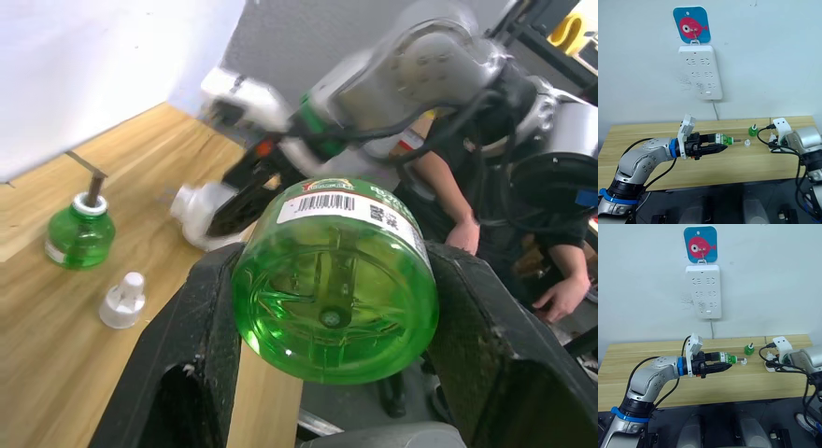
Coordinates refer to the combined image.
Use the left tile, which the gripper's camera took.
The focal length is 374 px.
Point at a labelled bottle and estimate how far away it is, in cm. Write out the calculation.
Location: (334, 280)
Edge pixels: (232, 287), (433, 276)
Size in the image = √((433 − 232)² + (287 − 276)²) = 201 px
Actual size ≈ 4.3 cm
Distance = focal length × actual size ÷ size in the image = 374 × 4.3 ÷ 201 = 8.0 cm
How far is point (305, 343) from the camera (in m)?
0.09
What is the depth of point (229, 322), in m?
0.08
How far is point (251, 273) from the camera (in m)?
0.08
